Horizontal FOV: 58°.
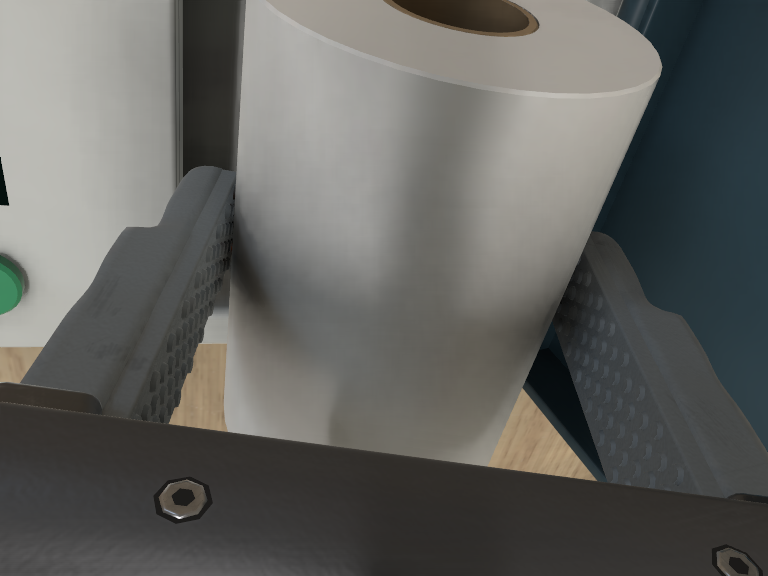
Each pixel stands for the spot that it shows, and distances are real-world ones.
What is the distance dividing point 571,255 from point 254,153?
0.06 metres

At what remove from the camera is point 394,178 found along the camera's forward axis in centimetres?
10.1

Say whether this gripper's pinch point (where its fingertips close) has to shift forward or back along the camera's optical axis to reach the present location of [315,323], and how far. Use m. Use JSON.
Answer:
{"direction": "back", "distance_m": 0.030}

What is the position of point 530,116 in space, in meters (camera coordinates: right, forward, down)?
(0.020, 0.095, -0.024)

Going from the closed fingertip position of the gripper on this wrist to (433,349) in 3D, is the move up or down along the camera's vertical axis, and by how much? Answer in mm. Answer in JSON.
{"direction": "down", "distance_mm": 22}

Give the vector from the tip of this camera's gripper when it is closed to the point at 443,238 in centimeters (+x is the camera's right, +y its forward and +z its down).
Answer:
(0.5, -4.6, 0.3)

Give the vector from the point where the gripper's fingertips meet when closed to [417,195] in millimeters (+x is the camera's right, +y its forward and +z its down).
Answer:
(1, -50, -3)

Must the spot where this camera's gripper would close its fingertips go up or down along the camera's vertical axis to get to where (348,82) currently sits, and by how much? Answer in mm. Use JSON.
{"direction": "up", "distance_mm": 18}

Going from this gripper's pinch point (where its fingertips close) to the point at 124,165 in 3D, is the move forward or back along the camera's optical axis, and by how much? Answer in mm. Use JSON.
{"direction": "forward", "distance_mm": 22}

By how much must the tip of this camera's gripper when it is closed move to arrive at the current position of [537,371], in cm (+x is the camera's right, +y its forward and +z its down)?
(4.8, 8.0, 3.9)

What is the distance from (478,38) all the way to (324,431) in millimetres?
79

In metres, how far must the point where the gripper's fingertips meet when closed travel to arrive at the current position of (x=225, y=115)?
0.12

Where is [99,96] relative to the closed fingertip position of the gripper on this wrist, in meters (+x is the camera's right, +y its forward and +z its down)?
(-0.071, 0.010, -0.035)

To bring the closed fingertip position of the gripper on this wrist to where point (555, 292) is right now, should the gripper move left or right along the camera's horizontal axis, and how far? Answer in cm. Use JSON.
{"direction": "right", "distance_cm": 2.8}

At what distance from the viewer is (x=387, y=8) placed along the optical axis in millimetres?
110

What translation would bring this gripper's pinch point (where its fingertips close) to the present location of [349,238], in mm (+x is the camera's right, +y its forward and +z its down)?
(-9, -43, 3)

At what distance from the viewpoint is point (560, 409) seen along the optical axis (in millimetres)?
220

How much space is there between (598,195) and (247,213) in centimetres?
6.2

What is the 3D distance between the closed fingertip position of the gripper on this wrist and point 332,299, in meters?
0.04

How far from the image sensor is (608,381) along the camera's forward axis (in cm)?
12.1
